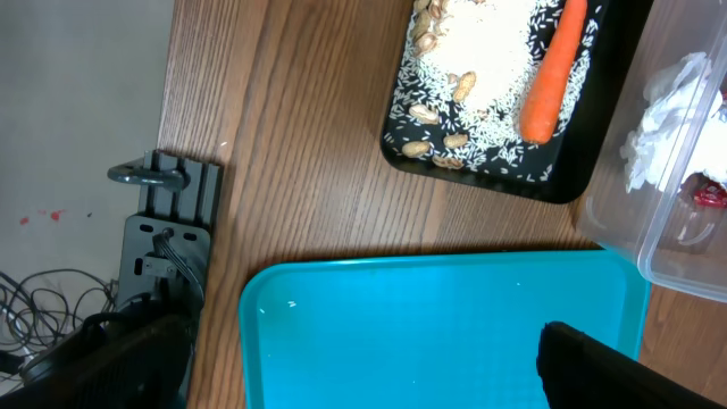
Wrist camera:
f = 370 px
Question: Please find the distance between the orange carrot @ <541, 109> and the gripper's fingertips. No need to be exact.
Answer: about 29 centimeters

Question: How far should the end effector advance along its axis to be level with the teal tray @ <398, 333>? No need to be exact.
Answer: about 21 centimeters

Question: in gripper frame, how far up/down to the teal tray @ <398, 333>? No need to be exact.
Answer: down 21 centimeters

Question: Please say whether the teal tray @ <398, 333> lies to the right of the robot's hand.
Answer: yes

